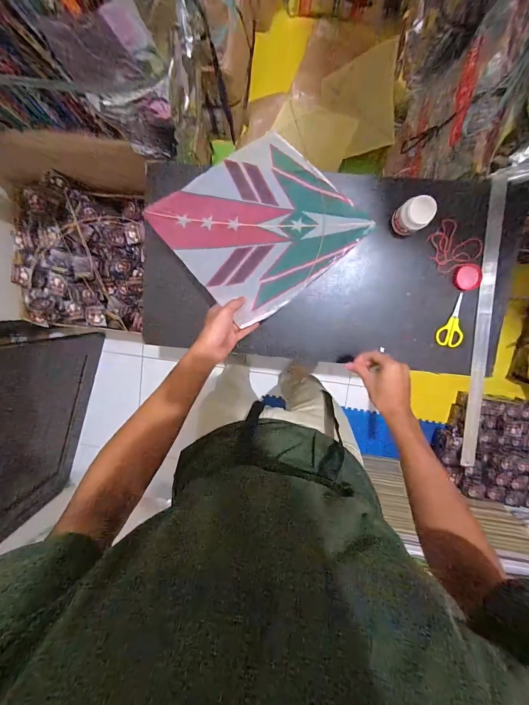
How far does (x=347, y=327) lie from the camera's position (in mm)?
690

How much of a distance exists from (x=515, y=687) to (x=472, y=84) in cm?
98.5

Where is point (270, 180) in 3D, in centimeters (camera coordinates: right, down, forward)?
(1.2, -35.6, 62.9)

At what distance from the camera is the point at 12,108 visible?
58.5 cm

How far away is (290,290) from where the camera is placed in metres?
0.57

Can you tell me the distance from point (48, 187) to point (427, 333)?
1113 millimetres

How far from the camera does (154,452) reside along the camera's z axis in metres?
0.42

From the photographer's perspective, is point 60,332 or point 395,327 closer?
point 395,327

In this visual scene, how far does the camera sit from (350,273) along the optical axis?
0.67m

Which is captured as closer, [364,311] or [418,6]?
[364,311]

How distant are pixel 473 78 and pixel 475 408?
72.9 cm

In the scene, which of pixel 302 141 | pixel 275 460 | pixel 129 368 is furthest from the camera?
pixel 129 368

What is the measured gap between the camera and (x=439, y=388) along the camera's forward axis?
1374 mm

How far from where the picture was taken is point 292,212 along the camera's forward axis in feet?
2.02

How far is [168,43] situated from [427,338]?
714 mm

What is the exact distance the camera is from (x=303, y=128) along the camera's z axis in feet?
4.11

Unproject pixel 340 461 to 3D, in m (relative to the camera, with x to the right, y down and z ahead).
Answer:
(0.116, 0.166, 0.463)

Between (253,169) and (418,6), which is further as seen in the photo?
(418,6)

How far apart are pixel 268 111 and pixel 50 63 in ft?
3.78

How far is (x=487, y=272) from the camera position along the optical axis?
643mm

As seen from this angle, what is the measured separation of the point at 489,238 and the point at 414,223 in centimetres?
19.5

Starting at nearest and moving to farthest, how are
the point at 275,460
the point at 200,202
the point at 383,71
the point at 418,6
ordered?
the point at 275,460, the point at 200,202, the point at 418,6, the point at 383,71

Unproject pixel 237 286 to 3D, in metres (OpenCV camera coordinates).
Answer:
(-0.052, -0.127, 0.583)
